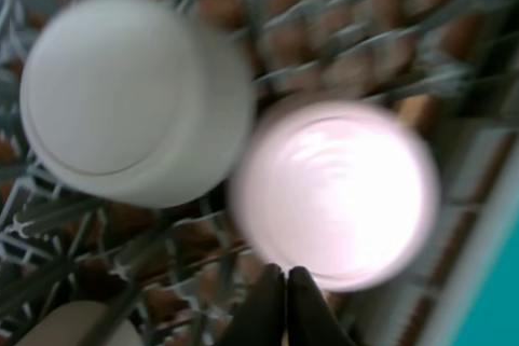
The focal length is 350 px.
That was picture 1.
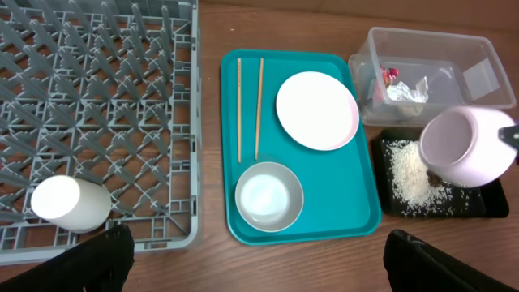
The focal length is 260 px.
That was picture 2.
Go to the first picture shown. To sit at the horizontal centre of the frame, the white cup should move right.
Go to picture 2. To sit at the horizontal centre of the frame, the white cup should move right.
